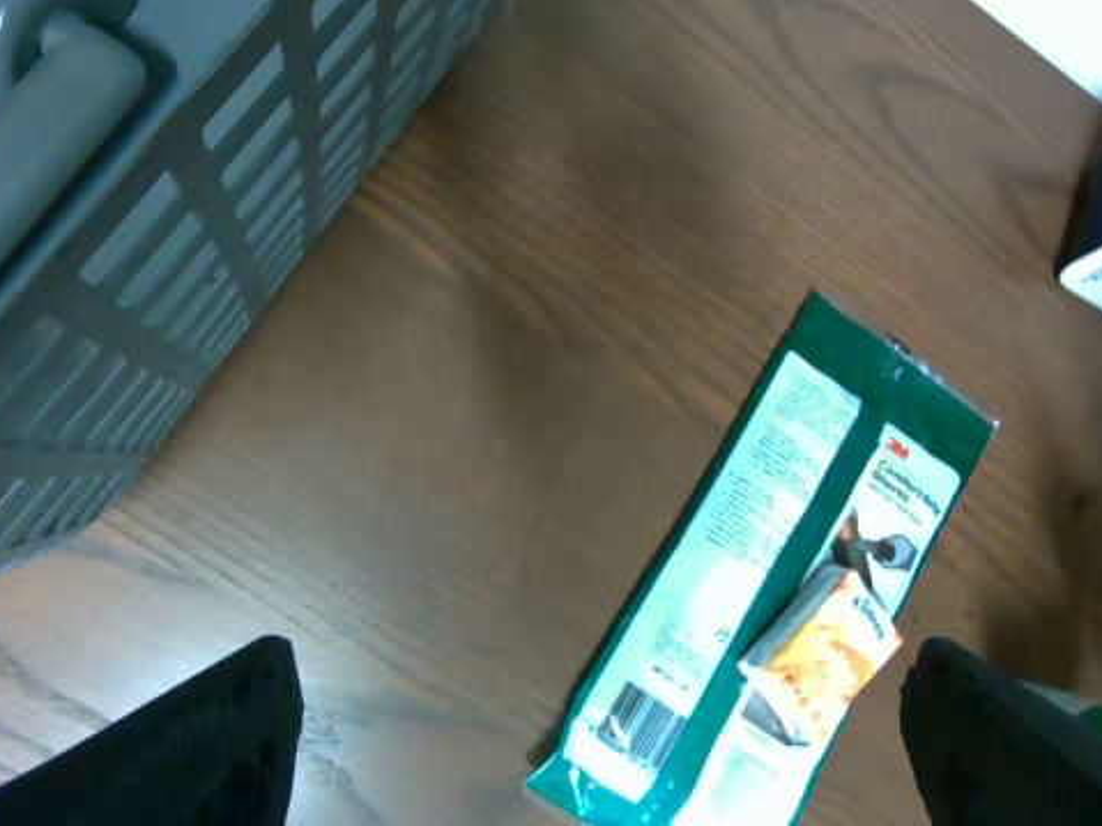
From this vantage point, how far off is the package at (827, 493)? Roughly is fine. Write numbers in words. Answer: sixteen inches
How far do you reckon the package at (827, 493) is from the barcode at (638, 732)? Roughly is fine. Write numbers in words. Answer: six inches
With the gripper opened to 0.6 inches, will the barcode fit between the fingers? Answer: no
